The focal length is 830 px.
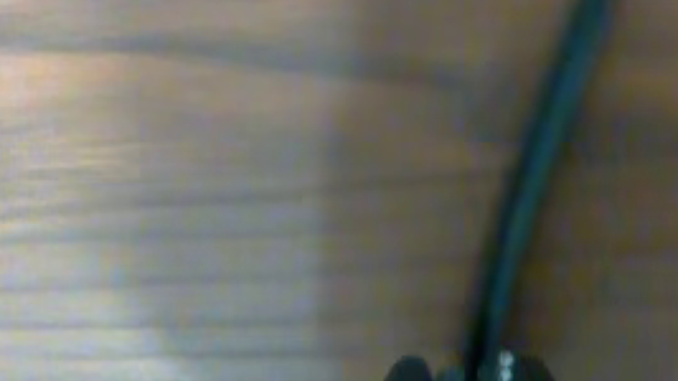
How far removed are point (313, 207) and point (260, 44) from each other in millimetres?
21

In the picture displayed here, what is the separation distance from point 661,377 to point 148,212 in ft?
0.221

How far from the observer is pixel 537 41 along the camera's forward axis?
0.093 m

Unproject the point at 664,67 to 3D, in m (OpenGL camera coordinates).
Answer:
(0.037, 0.014, -0.089)

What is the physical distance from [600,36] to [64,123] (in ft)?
0.230

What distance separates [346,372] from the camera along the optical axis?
10.8 cm

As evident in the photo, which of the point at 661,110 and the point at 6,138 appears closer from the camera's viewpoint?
the point at 661,110

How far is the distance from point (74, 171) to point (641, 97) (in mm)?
73

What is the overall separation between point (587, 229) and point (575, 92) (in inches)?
0.64

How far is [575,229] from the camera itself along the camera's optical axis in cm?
9.5

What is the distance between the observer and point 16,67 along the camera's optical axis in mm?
116

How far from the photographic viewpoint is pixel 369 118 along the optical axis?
101 millimetres

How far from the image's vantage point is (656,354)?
9.4 cm

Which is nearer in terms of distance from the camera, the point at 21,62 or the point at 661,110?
the point at 661,110

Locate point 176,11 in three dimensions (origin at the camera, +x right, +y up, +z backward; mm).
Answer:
(-20, 23, -107)

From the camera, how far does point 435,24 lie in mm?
96

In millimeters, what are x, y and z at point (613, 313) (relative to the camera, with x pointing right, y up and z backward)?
(32, -15, -95)

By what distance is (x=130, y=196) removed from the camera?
113mm

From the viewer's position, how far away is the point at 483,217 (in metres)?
0.098

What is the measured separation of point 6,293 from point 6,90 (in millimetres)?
28

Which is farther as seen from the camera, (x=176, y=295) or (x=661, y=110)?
(x=176, y=295)
